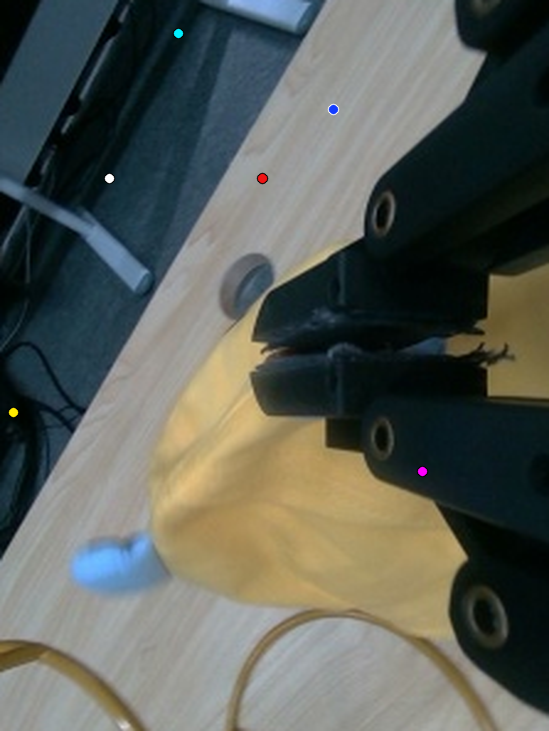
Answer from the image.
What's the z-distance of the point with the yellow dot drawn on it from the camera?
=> Maybe 161.4 centimetres.
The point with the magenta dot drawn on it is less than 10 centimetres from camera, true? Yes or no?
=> yes
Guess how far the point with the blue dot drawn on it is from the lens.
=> Approximately 38.1 centimetres.
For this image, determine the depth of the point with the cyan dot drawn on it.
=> Around 169.5 centimetres.
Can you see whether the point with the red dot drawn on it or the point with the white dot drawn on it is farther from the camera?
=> The point with the white dot drawn on it.
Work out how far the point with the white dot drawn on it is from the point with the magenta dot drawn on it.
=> 184.3 centimetres
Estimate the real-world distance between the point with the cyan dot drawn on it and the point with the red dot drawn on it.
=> That's roughly 157.6 centimetres.
